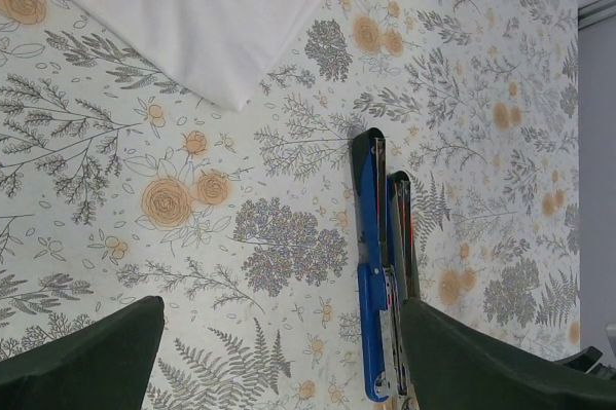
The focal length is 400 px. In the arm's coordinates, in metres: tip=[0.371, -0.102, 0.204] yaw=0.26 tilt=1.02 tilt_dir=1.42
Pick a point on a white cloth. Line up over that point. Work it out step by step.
White cloth: pixel (217, 46)
Going straight down, the gripper lands at: (147, 279)
Offset right in the picture ≈ 0.043 m
Offset up in the picture ≈ 0.182 m
Picture right, in the arm's axes = (cos(yaw), sin(yaw)) = (cos(0.26), sin(0.26)) = (0.966, 0.257)
Picture up, in the arm's axes = (-sin(yaw), cos(yaw)) = (-0.257, 0.966)
Move = offset right × picture right + offset up × picture up = 0.043 × (0.966, 0.257) + 0.182 × (-0.257, 0.966) = (-0.005, 0.187) m
Goal = tip + move = (0.371, -0.102) + (-0.005, 0.187) = (0.366, 0.085) m
Distance to move = √((-0.005)² + 0.187²) = 0.187 m
Already lined up (within 0.02 m)? 0.187 ≥ 0.02, so no
